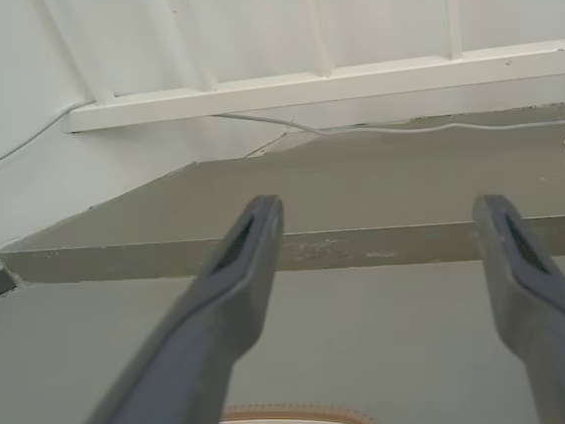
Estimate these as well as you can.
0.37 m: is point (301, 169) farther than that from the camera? yep
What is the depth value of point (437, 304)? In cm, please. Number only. 63.6
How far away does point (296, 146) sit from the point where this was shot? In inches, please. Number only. 37.6
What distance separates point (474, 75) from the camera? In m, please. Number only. 0.636
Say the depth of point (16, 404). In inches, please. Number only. 28.7
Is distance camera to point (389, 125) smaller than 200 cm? yep
